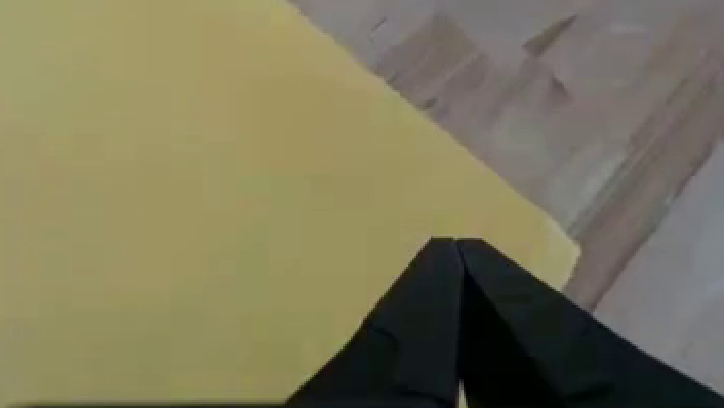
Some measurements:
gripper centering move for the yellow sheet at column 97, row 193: left 0.075 m / up 0.001 m
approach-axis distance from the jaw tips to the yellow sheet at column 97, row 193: 0.031 m
